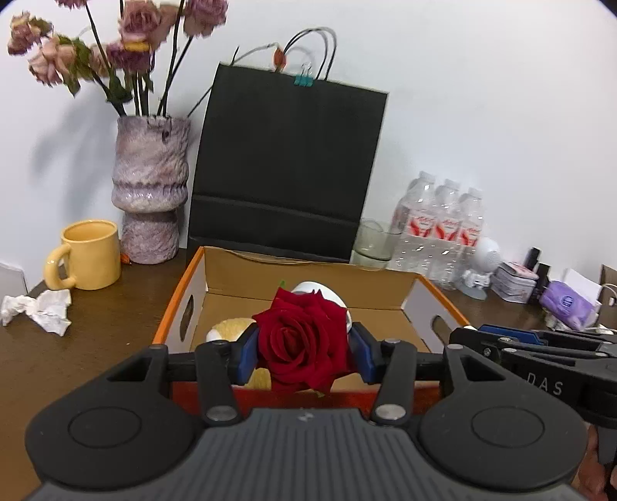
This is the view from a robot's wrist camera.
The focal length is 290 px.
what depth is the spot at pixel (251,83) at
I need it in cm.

It's roughly 35.1 centimeters from the lens.

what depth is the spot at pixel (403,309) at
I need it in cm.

It's roughly 45.3 centimeters from the lens.

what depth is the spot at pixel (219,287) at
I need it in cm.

It's roughly 39.6 centimeters from the lens.

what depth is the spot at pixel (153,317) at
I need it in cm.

It's roughly 32.3 centimeters from the lens.

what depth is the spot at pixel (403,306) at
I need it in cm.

It's roughly 45.2 centimeters from the lens.

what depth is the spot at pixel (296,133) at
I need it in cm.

It's roughly 38.2 centimeters from the lens.

